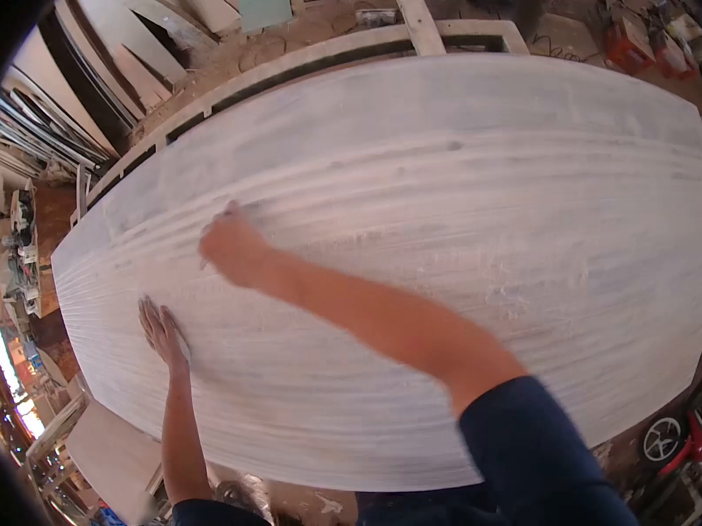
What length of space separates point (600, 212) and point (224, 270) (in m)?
0.482

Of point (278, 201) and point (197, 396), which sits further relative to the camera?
point (197, 396)

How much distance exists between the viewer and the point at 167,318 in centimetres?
41.0

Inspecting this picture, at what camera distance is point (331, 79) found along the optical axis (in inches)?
11.50

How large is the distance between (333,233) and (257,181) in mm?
130

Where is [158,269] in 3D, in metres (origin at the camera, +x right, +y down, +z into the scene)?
(-0.368, 0.011, 0.419)

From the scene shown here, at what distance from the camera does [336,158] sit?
31.1 centimetres

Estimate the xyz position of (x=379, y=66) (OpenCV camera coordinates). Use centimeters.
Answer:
(3.1, -25.4, 27.9)

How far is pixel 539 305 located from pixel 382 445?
31.7cm

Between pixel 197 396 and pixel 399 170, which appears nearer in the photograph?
pixel 399 170

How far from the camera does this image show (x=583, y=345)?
268 mm

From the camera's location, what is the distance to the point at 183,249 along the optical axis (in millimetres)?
390

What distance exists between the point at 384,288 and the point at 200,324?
0.333 meters

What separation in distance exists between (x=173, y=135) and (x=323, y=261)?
45.0 cm

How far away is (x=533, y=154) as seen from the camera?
25.3cm

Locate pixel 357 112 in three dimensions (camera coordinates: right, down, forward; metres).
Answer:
(0.004, -0.185, 0.296)

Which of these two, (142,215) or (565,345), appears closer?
(565,345)

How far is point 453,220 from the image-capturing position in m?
0.294

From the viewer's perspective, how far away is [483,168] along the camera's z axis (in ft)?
0.898

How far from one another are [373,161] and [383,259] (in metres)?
0.117

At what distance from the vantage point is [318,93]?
300mm
